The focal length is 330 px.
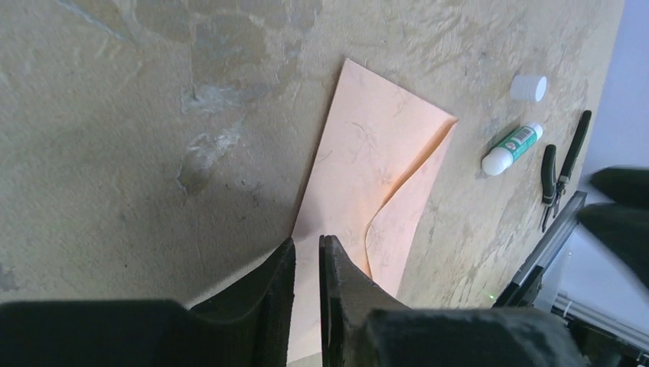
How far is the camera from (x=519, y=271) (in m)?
0.508

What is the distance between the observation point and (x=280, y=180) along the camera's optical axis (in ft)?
0.467

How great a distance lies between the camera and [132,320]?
3.2cm

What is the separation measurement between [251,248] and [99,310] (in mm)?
112

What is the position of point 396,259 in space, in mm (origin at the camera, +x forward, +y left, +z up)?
(227, -46, -51)

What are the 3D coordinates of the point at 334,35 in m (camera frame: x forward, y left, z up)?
(0.138, -0.002, 0.064)

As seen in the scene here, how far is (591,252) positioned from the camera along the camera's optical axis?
0.663m

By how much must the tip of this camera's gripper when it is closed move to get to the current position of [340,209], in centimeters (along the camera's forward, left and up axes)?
(2.4, -1.4, 1.2)

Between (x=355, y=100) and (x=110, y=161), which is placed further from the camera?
(x=355, y=100)

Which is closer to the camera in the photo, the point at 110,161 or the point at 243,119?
the point at 110,161

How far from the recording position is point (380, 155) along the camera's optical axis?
182 mm

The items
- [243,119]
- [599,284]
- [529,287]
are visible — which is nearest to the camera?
[243,119]

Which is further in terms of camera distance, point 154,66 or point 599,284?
point 599,284

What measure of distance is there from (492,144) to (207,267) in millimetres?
248

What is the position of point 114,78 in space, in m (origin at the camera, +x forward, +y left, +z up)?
(0.093, 0.061, 0.031)

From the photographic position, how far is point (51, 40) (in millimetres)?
82

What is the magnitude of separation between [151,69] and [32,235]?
58 mm

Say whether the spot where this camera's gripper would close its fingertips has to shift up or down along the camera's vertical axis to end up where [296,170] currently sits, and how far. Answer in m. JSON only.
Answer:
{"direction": "up", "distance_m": 0.031}

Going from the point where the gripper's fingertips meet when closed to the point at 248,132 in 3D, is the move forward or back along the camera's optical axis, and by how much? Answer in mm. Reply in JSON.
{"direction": "back", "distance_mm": 23}

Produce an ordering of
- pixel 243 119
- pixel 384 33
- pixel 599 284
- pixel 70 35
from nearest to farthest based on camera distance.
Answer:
pixel 70 35 < pixel 243 119 < pixel 384 33 < pixel 599 284

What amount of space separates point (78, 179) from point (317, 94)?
0.091 meters

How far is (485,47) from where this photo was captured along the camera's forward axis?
0.733 ft

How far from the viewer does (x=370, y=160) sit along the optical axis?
0.583 ft

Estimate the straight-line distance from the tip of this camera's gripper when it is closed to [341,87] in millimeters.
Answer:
71

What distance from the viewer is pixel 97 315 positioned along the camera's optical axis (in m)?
0.033

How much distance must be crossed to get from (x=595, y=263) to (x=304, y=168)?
779mm
